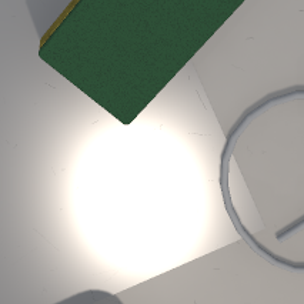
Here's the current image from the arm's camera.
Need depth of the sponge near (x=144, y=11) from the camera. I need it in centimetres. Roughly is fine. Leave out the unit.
33
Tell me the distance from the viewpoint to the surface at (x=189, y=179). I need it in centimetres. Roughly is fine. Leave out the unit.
42
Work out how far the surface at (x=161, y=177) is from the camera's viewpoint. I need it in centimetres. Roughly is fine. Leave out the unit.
42
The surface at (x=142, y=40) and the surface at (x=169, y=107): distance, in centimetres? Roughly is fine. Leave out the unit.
7
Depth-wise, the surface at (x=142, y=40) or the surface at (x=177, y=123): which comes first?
surface at (x=142, y=40)
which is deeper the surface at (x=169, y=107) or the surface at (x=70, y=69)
surface at (x=169, y=107)
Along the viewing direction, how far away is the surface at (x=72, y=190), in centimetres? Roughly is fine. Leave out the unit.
41
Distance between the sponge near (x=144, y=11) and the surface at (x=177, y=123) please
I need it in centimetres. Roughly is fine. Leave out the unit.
10
